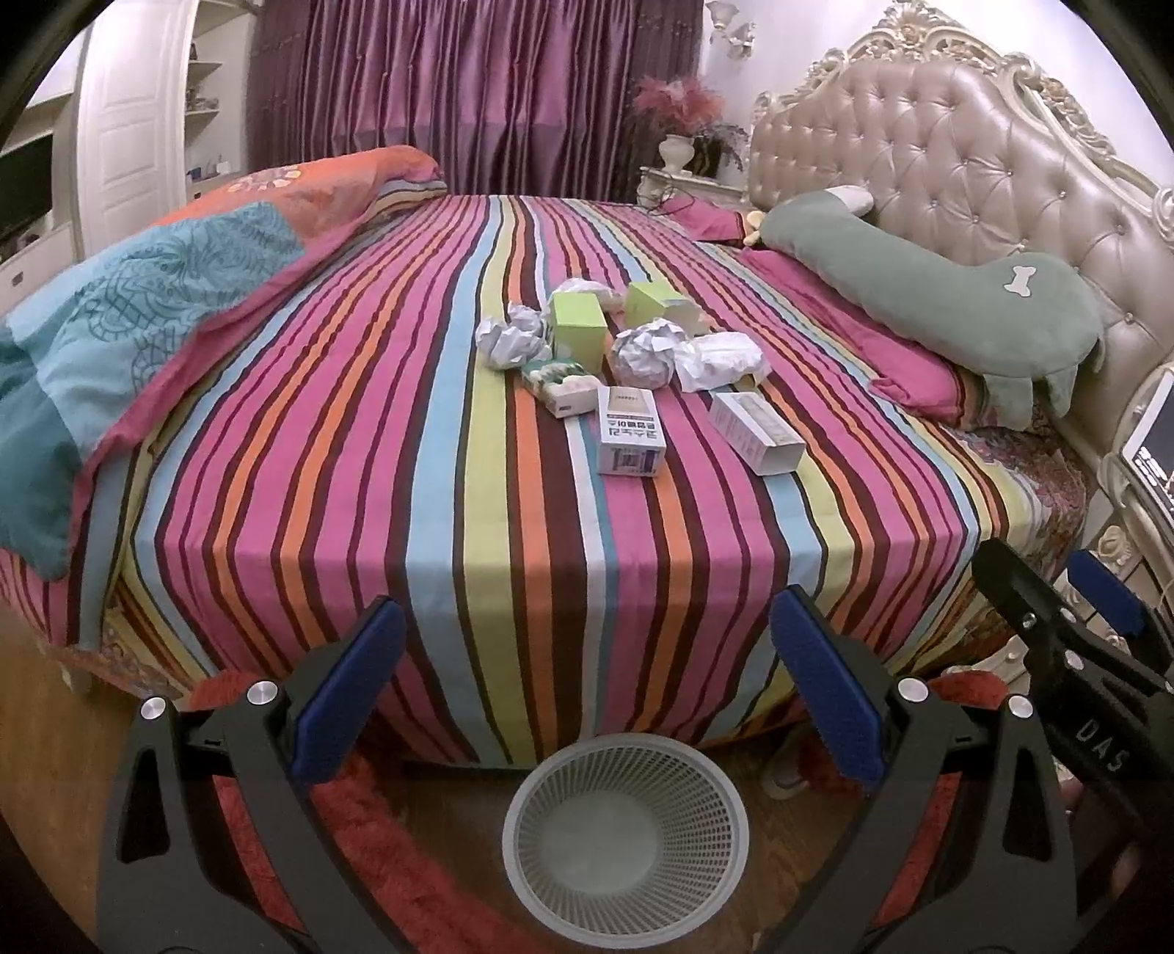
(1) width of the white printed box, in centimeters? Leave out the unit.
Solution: 4.7
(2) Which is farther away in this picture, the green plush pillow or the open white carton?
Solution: green plush pillow
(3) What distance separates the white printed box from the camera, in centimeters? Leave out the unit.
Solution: 32.7
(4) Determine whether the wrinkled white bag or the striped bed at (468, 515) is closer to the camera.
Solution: striped bed
